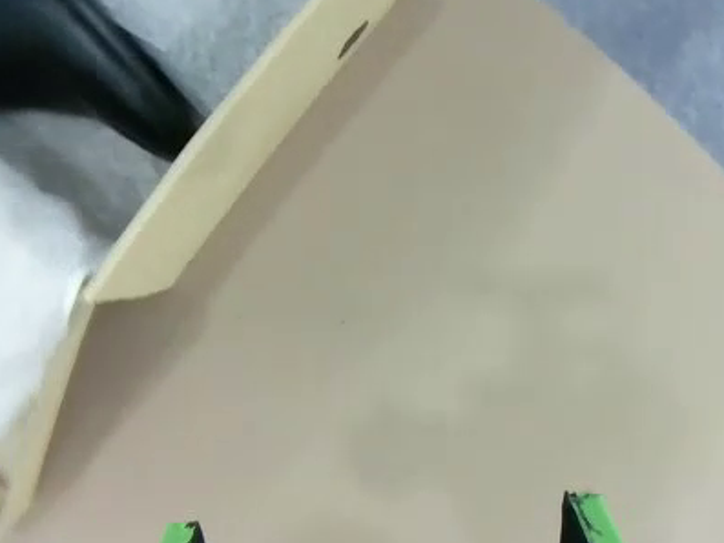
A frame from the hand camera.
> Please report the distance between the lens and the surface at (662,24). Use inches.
48.6 in or so.
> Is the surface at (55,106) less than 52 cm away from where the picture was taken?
Yes.
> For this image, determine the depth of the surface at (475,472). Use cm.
Roughly 37.3 cm.
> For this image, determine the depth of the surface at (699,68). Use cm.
Roughly 123.5 cm from the viewpoint.
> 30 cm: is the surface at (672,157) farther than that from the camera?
Yes.
